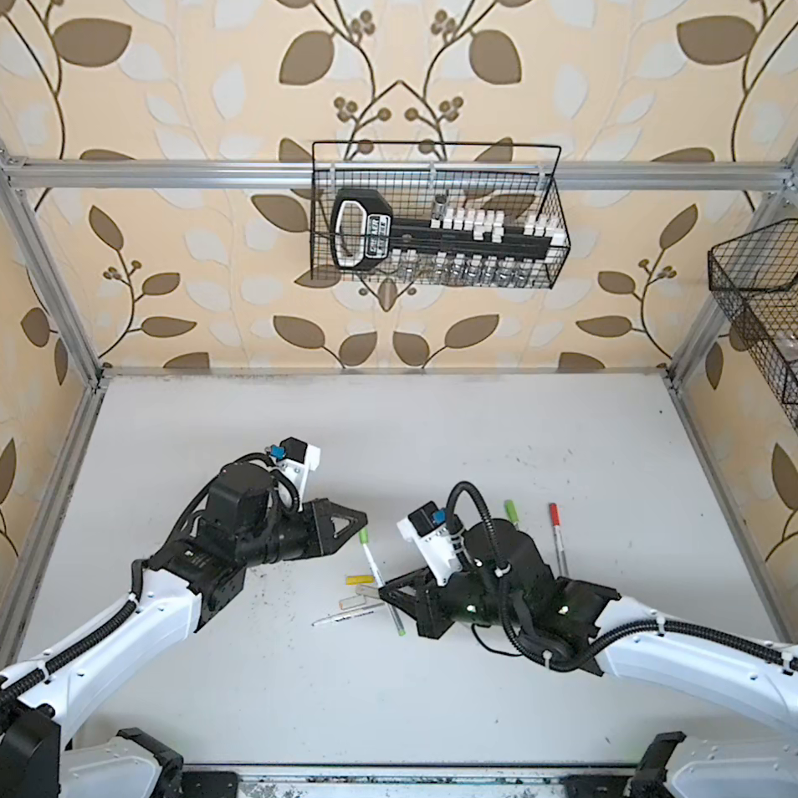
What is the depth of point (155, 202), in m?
1.01
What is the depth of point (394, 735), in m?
0.84
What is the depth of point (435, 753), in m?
0.80
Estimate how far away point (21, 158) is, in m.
0.94
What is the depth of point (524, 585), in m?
0.62
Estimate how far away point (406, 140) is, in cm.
92.3
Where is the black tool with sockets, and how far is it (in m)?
(366, 230), 0.856 m
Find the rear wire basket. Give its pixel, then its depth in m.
(386, 212), 0.838 m
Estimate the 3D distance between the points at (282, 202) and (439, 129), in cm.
26.8
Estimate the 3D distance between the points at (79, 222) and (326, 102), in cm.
46.7
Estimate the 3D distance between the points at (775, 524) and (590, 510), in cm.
28.4
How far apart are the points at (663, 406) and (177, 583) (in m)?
0.99
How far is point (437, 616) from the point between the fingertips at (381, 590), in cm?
10.4
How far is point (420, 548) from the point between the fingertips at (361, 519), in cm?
10.6
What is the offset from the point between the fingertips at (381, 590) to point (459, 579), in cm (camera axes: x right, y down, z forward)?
8.5, -3.4, -8.3
